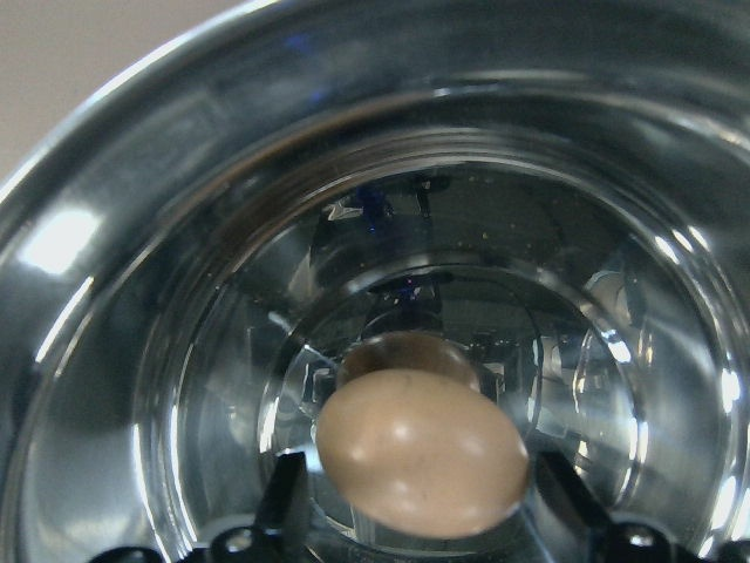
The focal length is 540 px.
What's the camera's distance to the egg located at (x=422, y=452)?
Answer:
13.3 cm
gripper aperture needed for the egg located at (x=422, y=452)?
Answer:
5.7 cm
